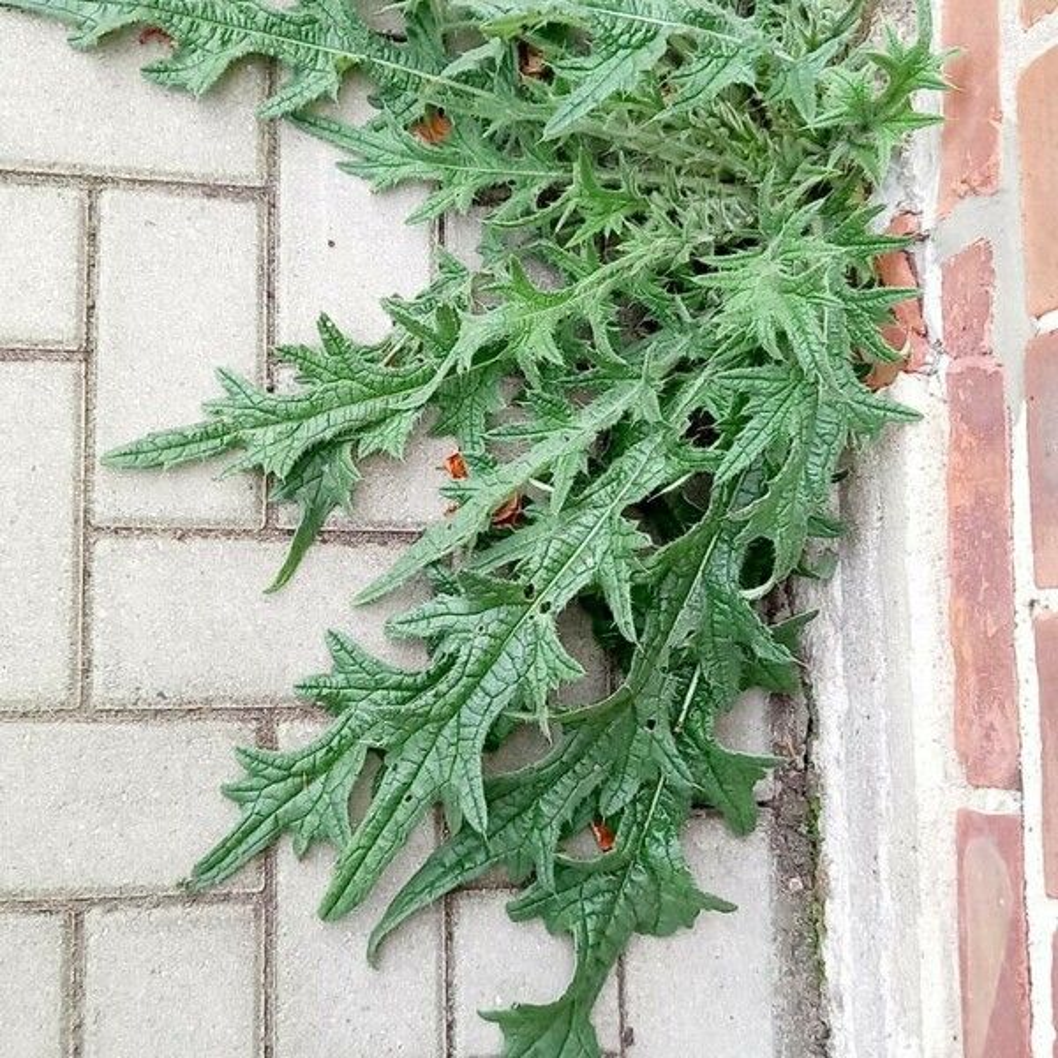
What distance separates the spiny leaf located at (605, 921) from the camera? No need to be exact.
115 centimetres.
Please verify whether the lens is less than 48 centimetres from the spot at pixel (145, 300).
Nope.
what is distance between the spiny leaf located at (605, 921) and the grey paver located at (171, 346)
No need to be exact.
43 centimetres.
Please report the distance between the lens and the spot at pixel (113, 39). No need to be exact.
118 centimetres.
Depth of the grey paver located at (171, 346) from the viewer? No need to be exact.
118 centimetres.
Find the distance between the spot at pixel (1028, 565) and the camera. No need to be exact.
105 centimetres.
distance camera the spot at pixel (838, 623)
No need to be exact.
119 centimetres.
